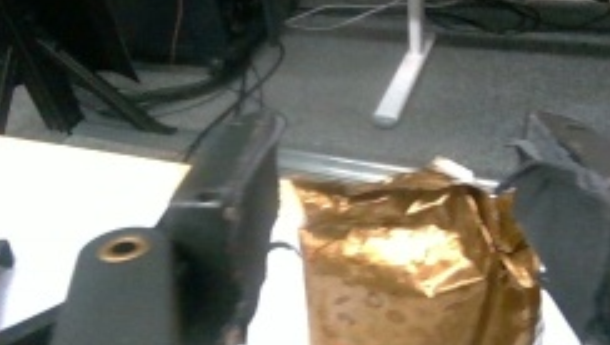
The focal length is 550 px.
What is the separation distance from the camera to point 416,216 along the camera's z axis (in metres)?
0.16

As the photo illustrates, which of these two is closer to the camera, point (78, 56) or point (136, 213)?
point (136, 213)

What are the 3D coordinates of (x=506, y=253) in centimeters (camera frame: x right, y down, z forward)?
(5.5, 2.2, 14.7)

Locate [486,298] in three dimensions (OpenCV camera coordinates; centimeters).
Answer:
(5.0, 3.4, 14.8)

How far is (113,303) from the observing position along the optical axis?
0.06 meters

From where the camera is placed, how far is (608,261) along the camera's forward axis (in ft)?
0.24

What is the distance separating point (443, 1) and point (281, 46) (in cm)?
66.2

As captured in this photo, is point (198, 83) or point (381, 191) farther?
point (198, 83)

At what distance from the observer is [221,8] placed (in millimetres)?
1619

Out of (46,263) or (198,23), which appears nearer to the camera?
(46,263)

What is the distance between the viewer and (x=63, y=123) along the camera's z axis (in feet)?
5.36

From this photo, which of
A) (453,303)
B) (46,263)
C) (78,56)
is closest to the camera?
(453,303)

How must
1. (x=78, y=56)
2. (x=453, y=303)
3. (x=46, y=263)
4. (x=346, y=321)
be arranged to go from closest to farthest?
(x=453, y=303) → (x=346, y=321) → (x=46, y=263) → (x=78, y=56)

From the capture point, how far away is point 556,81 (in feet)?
5.12

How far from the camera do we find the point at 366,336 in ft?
0.59

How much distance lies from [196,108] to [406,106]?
2.080 ft

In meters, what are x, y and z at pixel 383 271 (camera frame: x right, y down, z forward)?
(0.024, 0.029, 0.162)

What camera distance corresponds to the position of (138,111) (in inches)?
61.66

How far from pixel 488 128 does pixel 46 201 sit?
1.22 metres

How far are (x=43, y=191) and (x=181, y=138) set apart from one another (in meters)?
1.11

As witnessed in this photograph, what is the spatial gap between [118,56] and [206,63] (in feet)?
0.89

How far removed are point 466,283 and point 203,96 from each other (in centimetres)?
163.7

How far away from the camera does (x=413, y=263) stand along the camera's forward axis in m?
0.16
